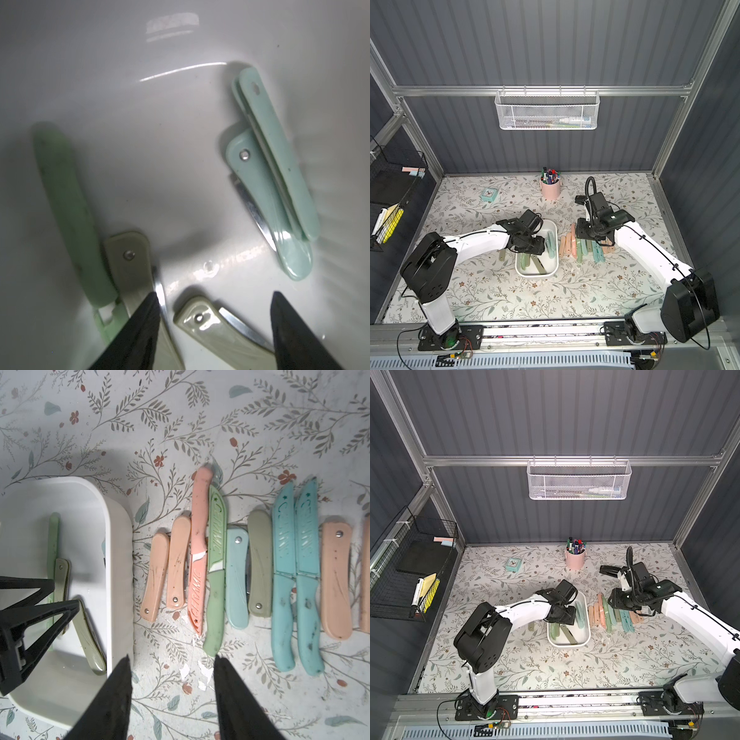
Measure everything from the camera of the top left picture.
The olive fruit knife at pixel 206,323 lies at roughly 12.9cm from the camera.
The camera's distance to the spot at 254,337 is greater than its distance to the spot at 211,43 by 2.2cm.
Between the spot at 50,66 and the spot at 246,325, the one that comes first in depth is the spot at 50,66.
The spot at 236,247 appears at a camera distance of 13.0cm.
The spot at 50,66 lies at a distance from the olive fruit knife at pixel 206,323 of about 15.6cm.
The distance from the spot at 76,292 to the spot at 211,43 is 14.9cm.
